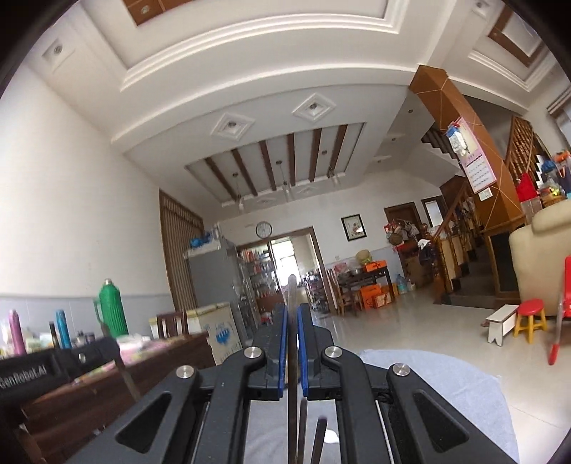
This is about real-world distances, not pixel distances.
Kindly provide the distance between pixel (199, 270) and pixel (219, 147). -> 174 cm
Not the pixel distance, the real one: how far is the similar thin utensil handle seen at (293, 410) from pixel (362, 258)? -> 466 cm
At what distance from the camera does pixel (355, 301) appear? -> 427 cm
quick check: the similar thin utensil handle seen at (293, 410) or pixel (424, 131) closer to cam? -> the similar thin utensil handle seen at (293, 410)
